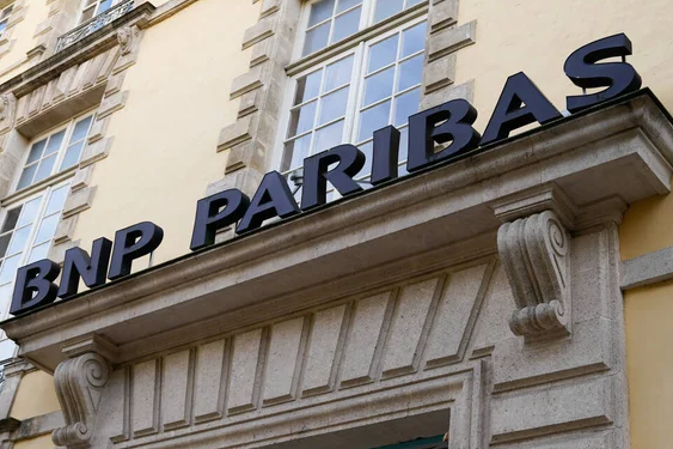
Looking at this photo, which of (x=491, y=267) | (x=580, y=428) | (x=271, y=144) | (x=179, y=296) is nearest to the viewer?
(x=580, y=428)

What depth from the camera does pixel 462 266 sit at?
21.5 ft

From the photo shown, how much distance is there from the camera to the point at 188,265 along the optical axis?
7421 millimetres

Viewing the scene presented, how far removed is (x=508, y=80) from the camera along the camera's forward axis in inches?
256

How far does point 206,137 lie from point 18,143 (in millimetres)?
4109

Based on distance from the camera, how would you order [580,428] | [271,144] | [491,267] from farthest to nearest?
[271,144]
[491,267]
[580,428]

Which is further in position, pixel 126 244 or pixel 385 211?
pixel 126 244

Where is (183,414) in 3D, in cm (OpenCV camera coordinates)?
(-111, 138, 756)

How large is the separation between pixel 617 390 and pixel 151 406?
380 centimetres

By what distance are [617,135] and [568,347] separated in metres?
1.19

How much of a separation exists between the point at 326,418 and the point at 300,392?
33 centimetres

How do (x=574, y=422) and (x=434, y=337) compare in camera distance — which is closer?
(x=574, y=422)

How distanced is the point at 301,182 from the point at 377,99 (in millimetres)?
1294

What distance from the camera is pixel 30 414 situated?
29.3 ft

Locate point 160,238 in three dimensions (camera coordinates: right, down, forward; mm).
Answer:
(-1387, 113, 8195)

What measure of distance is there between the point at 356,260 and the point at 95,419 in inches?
107

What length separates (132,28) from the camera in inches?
466

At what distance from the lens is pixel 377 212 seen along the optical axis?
6.52 meters

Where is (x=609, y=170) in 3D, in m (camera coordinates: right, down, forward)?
(1.51, -0.30, 5.74)

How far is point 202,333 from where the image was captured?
7.82 meters

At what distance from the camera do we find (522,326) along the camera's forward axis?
5743 millimetres

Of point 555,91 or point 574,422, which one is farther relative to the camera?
point 555,91

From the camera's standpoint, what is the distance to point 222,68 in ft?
33.5
